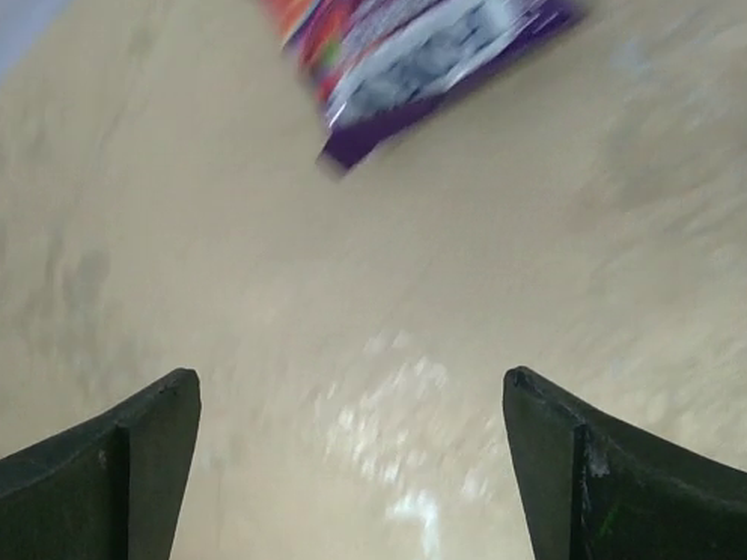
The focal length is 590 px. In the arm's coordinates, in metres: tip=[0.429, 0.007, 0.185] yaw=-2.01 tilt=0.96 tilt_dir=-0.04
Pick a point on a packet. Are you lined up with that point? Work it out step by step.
Packet: at (393, 30)
Where the gripper would land if it went straight down: (517, 334)
Offset right in the image ≈ -0.054 m
Offset up in the image ≈ 0.149 m
Image right, in the arm's axes = (cos(yaw), sin(yaw)) = (cos(-2.01), sin(-2.01)) = (-0.425, -0.905)
Image up, in the arm's axes = (-sin(yaw), cos(yaw)) = (0.905, -0.425)
Move = offset right * image right + offset up * image up = -0.054 * (-0.425, -0.905) + 0.149 * (0.905, -0.425) = (0.158, -0.014) m
Target = tip + move = (0.429, 0.007) + (0.158, -0.014) = (0.587, -0.007) m
Distance to move = sqrt(0.158^2 + (-0.014)^2) = 0.159 m
Lined up (within 0.02 m)? 0.159 >= 0.02, so no
